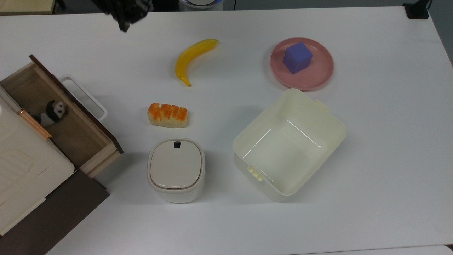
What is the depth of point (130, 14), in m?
0.65
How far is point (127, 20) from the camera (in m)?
0.65
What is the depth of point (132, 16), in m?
0.65
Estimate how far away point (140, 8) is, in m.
0.61
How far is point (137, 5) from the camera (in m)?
0.60
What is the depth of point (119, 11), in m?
0.61
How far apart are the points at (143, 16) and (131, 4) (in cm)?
3.1
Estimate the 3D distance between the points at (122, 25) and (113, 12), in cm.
4.1
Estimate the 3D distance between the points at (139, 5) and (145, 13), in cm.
1.8
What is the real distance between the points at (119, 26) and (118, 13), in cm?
5.5
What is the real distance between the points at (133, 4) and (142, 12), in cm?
2.3
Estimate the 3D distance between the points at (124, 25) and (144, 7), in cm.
8.4
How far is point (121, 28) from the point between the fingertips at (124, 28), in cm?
1.4
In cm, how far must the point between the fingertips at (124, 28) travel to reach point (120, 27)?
1.9
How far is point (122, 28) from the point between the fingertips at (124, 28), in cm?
1.9
